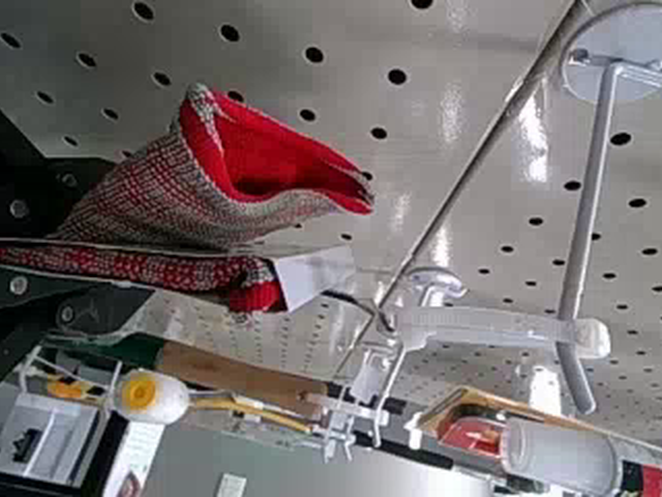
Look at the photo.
For this photo, is the surface at (40, 90) or the surface at (652, 110) closer to the camera? Answer: The surface at (652, 110)
depth from camera for the surface at (439, 348) Answer: 405 millimetres
camera distance: the surface at (629, 309) less than the surface at (650, 235)? (Y/N) Answer: N
What is the Euclidean distance between the surface at (439, 348) and the surface at (629, 282)? Answer: 199 millimetres
Which is closest to the camera between the surface at (526, 357) and the surface at (629, 282)? Answer: The surface at (629, 282)
The surface at (629, 309) is how far from the surface at (40, 90)? Answer: 327 millimetres
